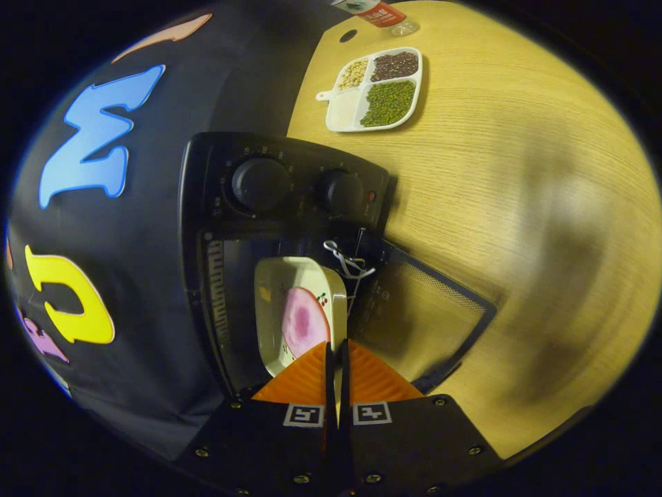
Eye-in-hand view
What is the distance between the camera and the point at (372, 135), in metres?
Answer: Around 0.234 metres
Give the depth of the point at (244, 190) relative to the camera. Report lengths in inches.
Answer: Around 4.7 inches
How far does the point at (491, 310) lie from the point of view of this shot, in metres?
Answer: Around 0.134 metres
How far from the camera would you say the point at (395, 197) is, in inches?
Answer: Around 8.8 inches
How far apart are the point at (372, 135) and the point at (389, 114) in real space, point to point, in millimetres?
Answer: Around 42 millimetres
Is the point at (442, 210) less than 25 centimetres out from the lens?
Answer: Yes
